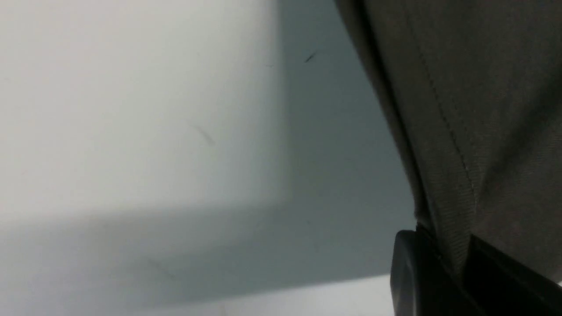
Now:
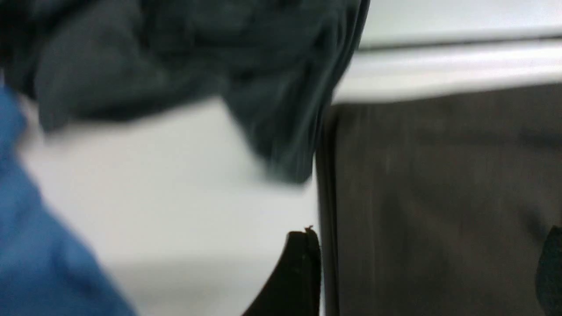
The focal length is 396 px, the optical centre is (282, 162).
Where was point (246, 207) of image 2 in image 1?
out of view
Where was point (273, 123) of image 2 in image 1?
out of view
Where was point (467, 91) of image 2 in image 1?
out of view
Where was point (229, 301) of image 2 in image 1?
out of view
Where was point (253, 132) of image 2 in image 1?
out of view
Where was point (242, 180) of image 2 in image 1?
out of view
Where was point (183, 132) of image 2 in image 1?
out of view
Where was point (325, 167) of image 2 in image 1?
out of view
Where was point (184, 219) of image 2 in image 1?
out of view
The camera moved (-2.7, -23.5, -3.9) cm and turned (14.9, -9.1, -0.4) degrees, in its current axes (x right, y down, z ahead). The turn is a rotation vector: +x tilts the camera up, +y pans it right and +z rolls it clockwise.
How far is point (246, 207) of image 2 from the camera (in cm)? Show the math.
In image 1: out of view, so can't triangulate
Estimated depth ~ 26.5 cm
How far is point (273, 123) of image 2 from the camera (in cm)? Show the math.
In image 1: out of view, so can't triangulate
Estimated depth ~ 26.3 cm
